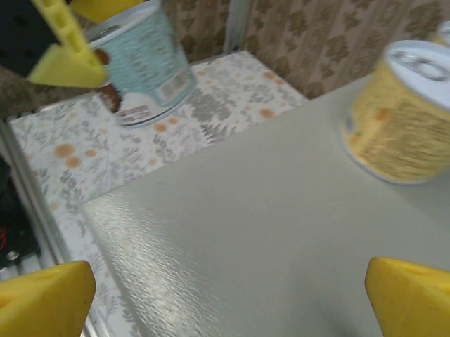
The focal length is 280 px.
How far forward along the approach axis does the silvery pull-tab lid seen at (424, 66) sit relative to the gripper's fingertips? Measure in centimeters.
10.6 cm

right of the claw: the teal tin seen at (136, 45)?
no

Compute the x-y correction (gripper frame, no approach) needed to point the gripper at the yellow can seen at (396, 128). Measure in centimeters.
9.9 cm right; 2.6 cm up

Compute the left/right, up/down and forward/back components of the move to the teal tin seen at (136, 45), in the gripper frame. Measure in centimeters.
5.7 cm left; 6.9 cm up; 11.7 cm forward

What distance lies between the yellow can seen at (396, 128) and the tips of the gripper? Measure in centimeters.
13.2 cm

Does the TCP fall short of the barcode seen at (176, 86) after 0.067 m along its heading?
yes

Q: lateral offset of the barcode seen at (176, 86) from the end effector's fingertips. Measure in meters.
0.037 m left

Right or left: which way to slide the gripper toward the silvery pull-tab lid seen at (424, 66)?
right

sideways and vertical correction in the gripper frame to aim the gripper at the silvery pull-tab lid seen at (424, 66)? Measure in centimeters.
12.0 cm right; 5.8 cm up

